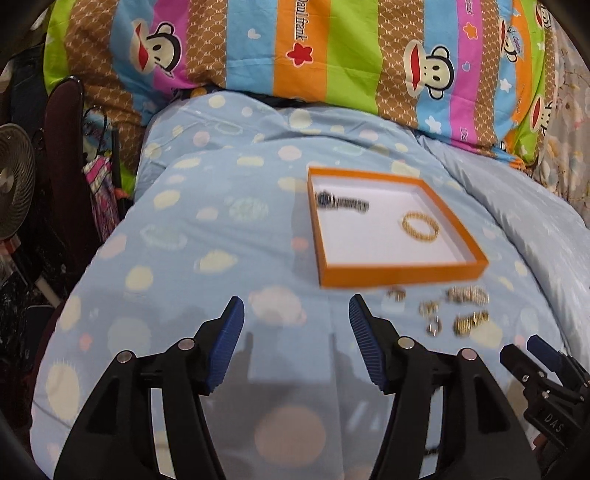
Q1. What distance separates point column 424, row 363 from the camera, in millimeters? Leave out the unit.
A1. 61

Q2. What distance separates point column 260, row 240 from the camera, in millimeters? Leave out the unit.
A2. 248

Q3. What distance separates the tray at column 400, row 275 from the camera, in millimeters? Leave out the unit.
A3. 194

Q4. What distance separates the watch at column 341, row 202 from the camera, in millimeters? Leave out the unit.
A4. 307

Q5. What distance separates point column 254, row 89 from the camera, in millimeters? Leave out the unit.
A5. 486

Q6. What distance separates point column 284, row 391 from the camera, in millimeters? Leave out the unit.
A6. 134

